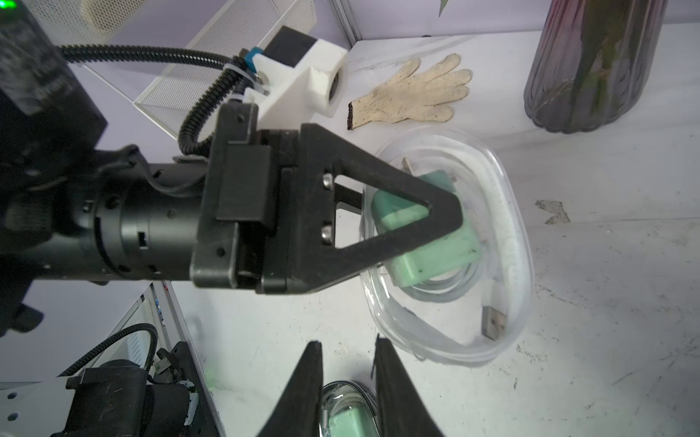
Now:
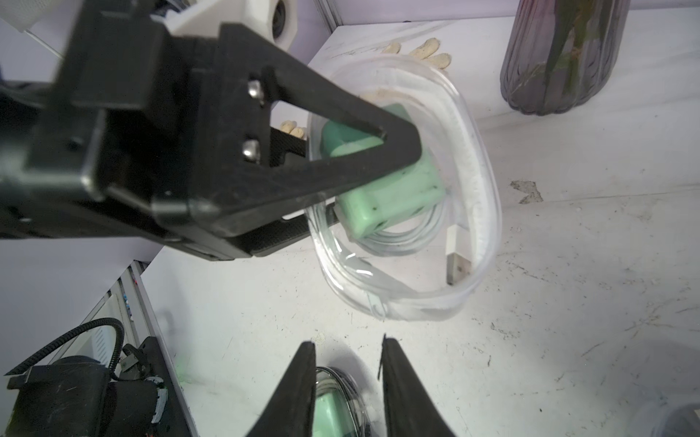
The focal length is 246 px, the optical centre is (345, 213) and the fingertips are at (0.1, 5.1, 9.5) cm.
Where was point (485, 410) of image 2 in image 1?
[512, 434]
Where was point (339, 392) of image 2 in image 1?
[365, 407]
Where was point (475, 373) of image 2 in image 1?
[501, 395]
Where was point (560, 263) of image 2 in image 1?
[589, 287]
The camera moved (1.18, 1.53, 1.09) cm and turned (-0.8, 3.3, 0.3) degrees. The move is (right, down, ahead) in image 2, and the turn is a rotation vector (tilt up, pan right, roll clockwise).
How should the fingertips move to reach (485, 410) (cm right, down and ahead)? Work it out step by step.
Same point in image 1: (512, 434)
Lens distortion: small
Without the rotation = (512, 434) rotated by (0.8, -3.3, -0.3) degrees = (491, 419)
Parallax in y = 419 − 410 = 9 px, too small to triangulate
Depth ≈ 20.4 cm
Right of the camera ≈ 11.7 cm
Down from the camera ≈ 15.3 cm
Offset = (right, down, depth) − fingertips = (11.7, 15.3, 20.4) − (0.1, 5.1, 9.5) = (11.6, 10.2, 10.9) cm
Between the fingers? no
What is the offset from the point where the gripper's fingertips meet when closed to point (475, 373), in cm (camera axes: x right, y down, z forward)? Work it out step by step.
Same point in image 1: (501, 395)
Lens distortion: small, but non-square pixels can throw off triangulation
Depth ≈ 21.7 cm
Right of the camera ≈ 11.5 cm
Down from the camera ≈ 13.2 cm
Offset = (right, down, depth) − fingertips = (11.5, 13.2, 21.7) − (0.1, 5.1, 9.5) = (11.4, 8.1, 12.2) cm
Between the fingers? no
